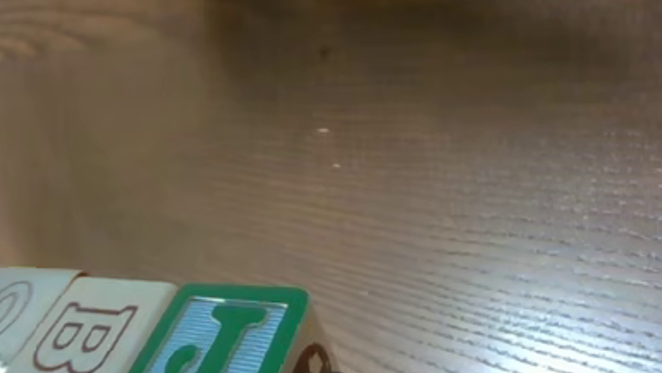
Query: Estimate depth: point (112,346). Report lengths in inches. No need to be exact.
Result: I'd say 4 in.
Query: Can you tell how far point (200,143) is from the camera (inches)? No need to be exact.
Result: It's roughly 12 in from the lens.
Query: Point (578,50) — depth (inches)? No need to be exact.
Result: It's 7 in away.
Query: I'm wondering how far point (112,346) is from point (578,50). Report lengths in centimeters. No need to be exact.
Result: About 17 cm, straight-line.
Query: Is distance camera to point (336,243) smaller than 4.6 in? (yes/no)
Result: No.
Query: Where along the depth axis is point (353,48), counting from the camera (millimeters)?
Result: Around 242 mm.
